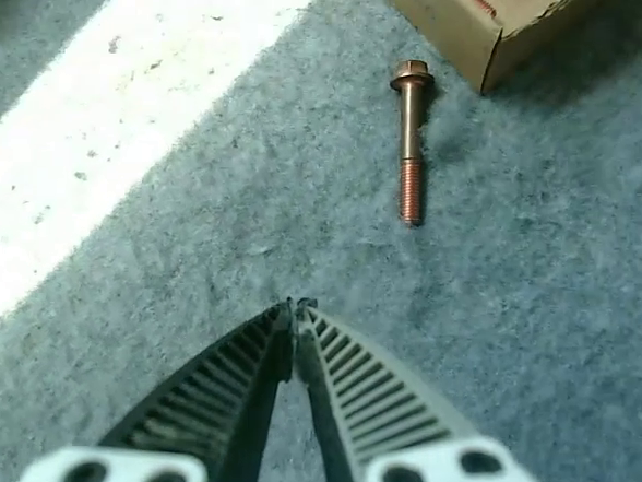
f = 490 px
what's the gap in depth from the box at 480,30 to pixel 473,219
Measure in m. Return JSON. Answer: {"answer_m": 0.035}
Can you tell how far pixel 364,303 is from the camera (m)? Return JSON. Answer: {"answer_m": 0.227}
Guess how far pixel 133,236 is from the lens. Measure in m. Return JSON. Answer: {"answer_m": 0.256}
